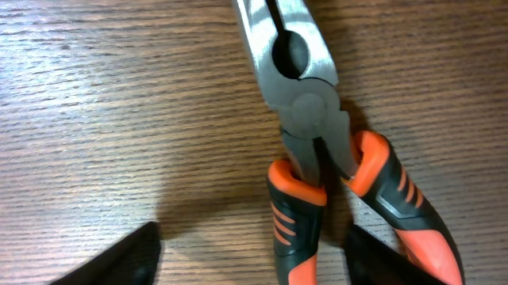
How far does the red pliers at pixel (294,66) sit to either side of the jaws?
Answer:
Should be 1.1 cm right.
